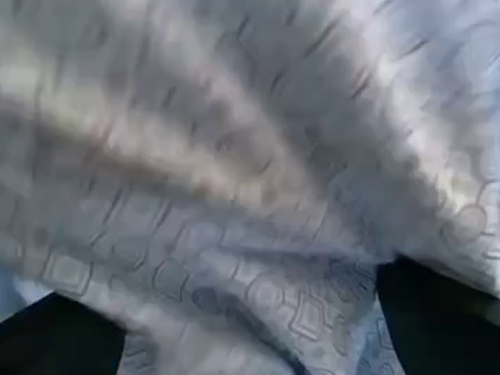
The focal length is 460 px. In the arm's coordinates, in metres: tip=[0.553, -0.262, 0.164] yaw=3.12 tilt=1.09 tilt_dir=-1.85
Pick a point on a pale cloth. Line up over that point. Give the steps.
Pale cloth: pixel (228, 163)
Where the gripper would land: (260, 283)
Gap right in the picture ~ -0.025 m
Gap up in the picture ~ 0.000 m
Picture right, in the arm's axes = (cos(yaw), sin(yaw)) = (cos(3.12), sin(3.12)) = (-1.000, 0.022)
Picture up, in the arm's axes = (-sin(yaw), cos(yaw)) = (-0.022, -1.000)
Move = gap right * picture right + gap up * picture up = -0.025 * (-1.000, 0.022) + 0.000 * (-0.022, -1.000) = (0.025, -0.001) m
New position = tip + move = (0.553, -0.262) + (0.025, -0.001) = (0.578, -0.263) m
Distance to move = sqrt(0.025**2 + (-0.001)**2) = 0.025 m
Lined up before the move (within 0.02 m)? 0.025 >= 0.02, so no
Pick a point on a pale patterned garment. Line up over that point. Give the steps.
Pale patterned garment: pixel (255, 303)
Where the gripper would land: (260, 283)
Gap right in the picture ~ -0.009 m
Gap up in the picture ~ -0.012 m
Picture right, in the arm's axes = (cos(yaw), sin(yaw)) = (cos(3.12), sin(3.12)) = (-1.000, 0.022)
Picture up, in the arm's axes = (-sin(yaw), cos(yaw)) = (-0.022, -1.000)
Move = gap right * picture right + gap up * picture up = -0.009 * (-1.000, 0.022) + (-0.012) * (-0.022, -1.000) = (0.009, 0.012) m
New position = tip + move = (0.553, -0.262) + (0.009, 0.012) = (0.562, -0.250) m
Distance to move = sqrt(0.009**2 + 0.012**2) = 0.015 m
Lined up before the move (within 0.02 m)? 0.015 < 0.02, so yes
